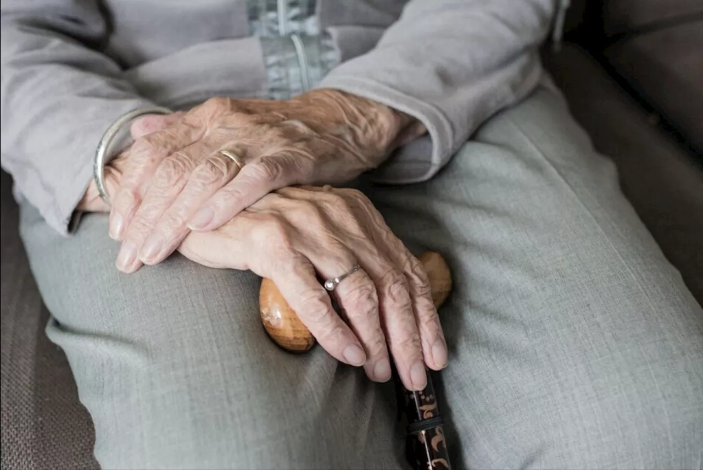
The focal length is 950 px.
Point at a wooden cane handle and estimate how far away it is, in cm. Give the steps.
Pixel: (302, 336)
Opposite edges: (264, 324), (450, 275)
Apparent span = √((450 − 264)² + (324 − 275)²) = 192 px
Physical span ≈ 11.5 cm
Distance from the camera = focal length × physical span ÷ apparent span = 950 × 11.5 ÷ 192 = 56.9 cm
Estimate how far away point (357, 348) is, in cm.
56.2
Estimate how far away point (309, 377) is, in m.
0.55
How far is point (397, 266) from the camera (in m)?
0.60
